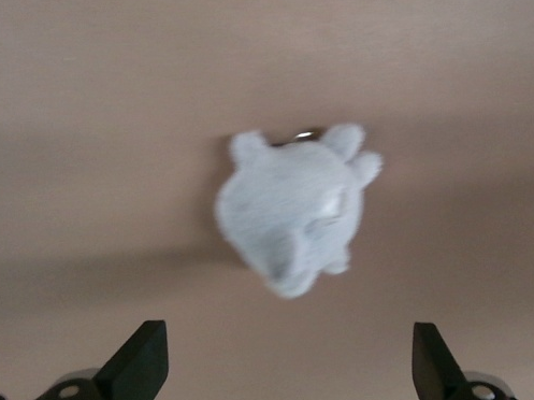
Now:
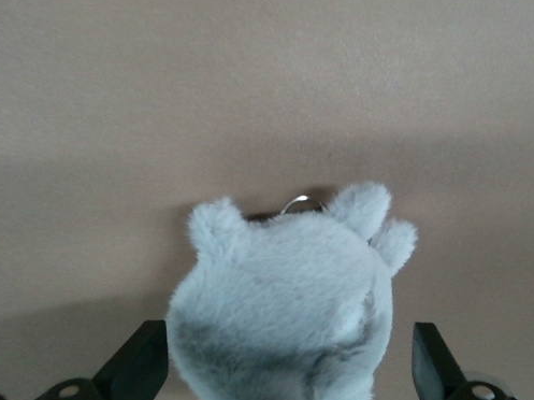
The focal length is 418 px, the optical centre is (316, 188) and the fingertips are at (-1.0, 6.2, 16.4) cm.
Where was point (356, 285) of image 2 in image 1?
[336, 182]
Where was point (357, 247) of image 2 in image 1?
[338, 163]
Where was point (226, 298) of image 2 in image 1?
[256, 187]
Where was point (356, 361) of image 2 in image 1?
[334, 228]
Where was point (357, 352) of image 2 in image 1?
[334, 221]
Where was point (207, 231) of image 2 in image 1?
[243, 150]
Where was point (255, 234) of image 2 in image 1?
[273, 152]
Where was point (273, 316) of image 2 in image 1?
[285, 198]
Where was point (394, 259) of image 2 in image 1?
[363, 175]
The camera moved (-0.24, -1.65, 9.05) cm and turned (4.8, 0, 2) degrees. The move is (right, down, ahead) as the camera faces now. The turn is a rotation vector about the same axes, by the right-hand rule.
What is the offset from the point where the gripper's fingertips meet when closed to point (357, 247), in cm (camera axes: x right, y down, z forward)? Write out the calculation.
Match in image 1: (338, 163)
Lens distortion: small
With the camera's turn undone = (338, 163) rotated by (-4.8, 0, -2) degrees = (338, 197)
Shift in y = 197 − 247 = -50 px
Pixels from centre = 197 − 188 = 9 px
Depth = (focal length × move down − pixels from centre × move ahead) / shift = (418 × (-1.65) − 9 × 9.05) / (-50) = (-689.7 − 81.45) / (-50) = -771.15 / (-50) = 15.4 cm
Right of the camera = (x − centre x) × depth / focal length = (357 − 316) × 15.4 / 418 = 1.5 cm
Down from the camera = (y − centre y) × depth / focal length = (247 − 188) × 15.4 / 418 = 2.2 cm
Offset = (right, down, depth) − fingertips = (1.5, 2.2, 15.4) − (-1.0, 6.2, 16.4) = (2.5, -4.0, -1.0) cm
Is that point where the fingertips would close? no
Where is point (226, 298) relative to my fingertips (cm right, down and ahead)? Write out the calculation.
Match in image 1: (256, 187)
Lens distortion: small
With the camera's turn undone = (256, 187) rotated by (-4.8, 0, -2) degrees = (256, 224)
Shift in y = 224 − 298 = -74 px
Pixels from centre = 224 − 188 = 36 px
Depth = (focal length × move down − pixels from centre × move ahead) / shift = (418 × (-1.65) − 36 × 9.05) / (-74) = (-689.7 − 325.8) / (-74) = -1015.5 / (-74) = 13.7 cm
Right of the camera = (x − centre x) × depth / focal length = (226 − 316) × 13.7 / 418 = -2.9 cm
Down from the camera = (y − centre y) × depth / focal length = (298 − 188) × 13.7 / 418 = 3.6 cm
Offset = (right, down, depth) − fingertips = (-2.9, 3.6, 13.7) − (-1.0, 6.2, 16.4) = (-1.9, -2.6, -2.7) cm
Is that point where the fingertips would close? no
